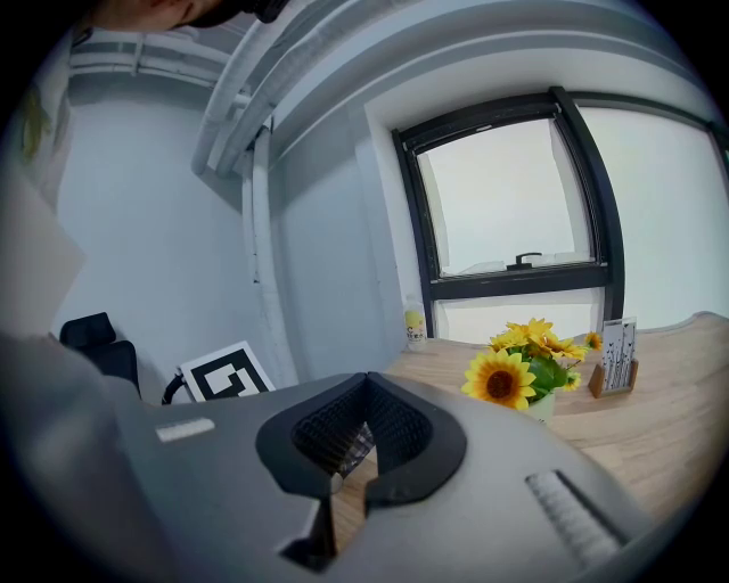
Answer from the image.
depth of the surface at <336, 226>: 74.5 centimetres.
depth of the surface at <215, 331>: 92.1 centimetres.
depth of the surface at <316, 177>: 77.5 centimetres.
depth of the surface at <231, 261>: 103.3 centimetres.
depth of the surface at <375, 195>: 59.6 centimetres.
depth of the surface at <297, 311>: 101.6 centimetres.
